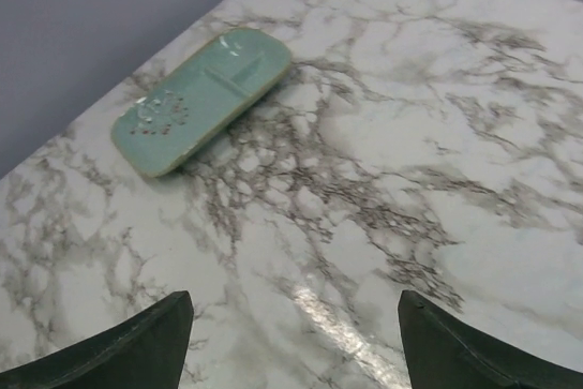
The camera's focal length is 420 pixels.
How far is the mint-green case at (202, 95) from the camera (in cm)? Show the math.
Physical size ~ 21.9 cm
Endpoints: (127, 158), (272, 38)
Size in the image = sqrt((272 - 127)**2 + (158 - 38)**2) = 188 px
Distance from the camera = focal length * physical size / size in the image = 420 * 21.9 / 188 = 48.9 cm
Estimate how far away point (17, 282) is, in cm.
46.0
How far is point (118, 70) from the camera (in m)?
0.61
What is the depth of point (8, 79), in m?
0.54
